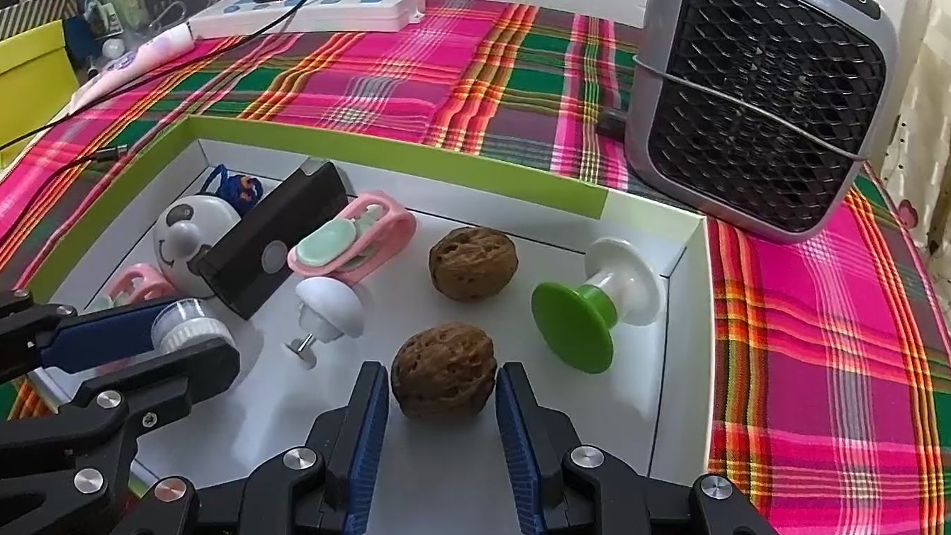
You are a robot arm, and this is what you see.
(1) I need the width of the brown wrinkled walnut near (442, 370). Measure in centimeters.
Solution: Around 2.8 centimetres.
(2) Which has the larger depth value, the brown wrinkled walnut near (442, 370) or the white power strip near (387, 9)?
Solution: The white power strip.
